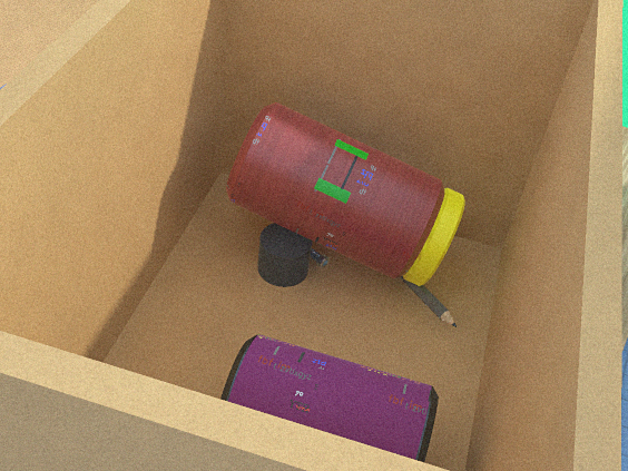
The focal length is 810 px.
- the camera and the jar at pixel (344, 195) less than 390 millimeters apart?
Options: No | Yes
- No
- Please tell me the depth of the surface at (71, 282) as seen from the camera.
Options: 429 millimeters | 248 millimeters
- 429 millimeters
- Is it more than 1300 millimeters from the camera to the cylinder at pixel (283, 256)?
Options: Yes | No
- No
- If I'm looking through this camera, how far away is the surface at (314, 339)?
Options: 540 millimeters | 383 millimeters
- 540 millimeters
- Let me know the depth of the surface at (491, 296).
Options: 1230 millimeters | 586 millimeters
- 586 millimeters
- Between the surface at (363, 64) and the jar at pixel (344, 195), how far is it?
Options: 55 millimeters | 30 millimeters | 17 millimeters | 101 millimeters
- 101 millimeters
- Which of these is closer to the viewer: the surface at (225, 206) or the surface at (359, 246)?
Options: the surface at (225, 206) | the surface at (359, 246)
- the surface at (359, 246)
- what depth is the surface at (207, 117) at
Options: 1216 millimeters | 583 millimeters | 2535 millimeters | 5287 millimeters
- 583 millimeters
